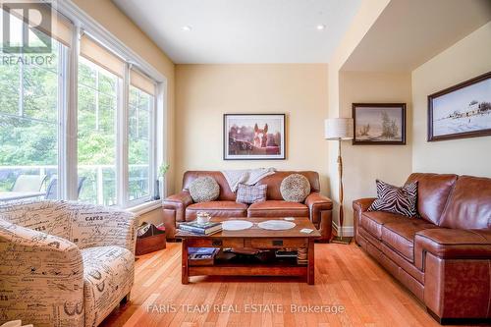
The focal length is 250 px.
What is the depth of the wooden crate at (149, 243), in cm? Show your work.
Opposite edges: (135, 247), (166, 241)
Actual size ~ 37.4 cm
Size in pixels = sqrt((166 - 135)**2 + (247 - 241)**2) = 32 px
Depth = focal length * actual size / size in pixels = 250 * 37.4 / 32 = 292.2 cm
